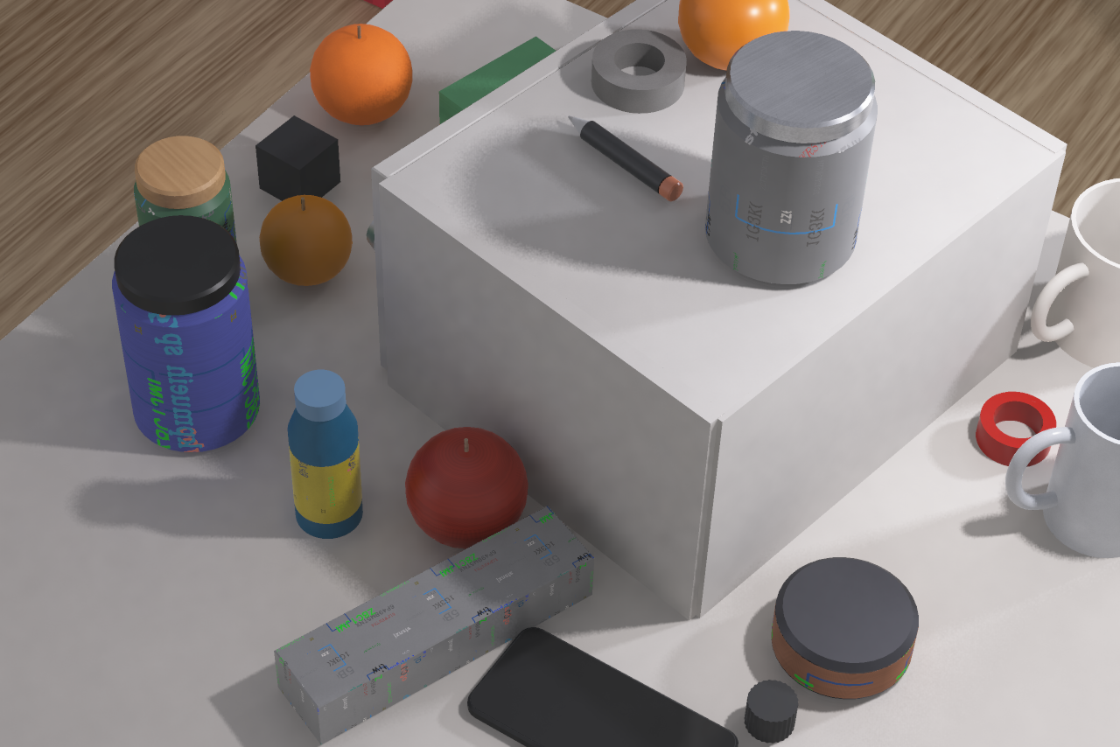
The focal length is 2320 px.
* **distance camera to the mug seen at (1086,282):** 1.5 m
* **depth to the spot at (787,608):** 1.4 m
* **depth reading for the cube seen at (297,161):** 1.6 m
* **farther object (the spot at (522,214) | the spot at (602,6)):** the spot at (602,6)
* **the spot at (318,258) depth estimate:** 1.6 m
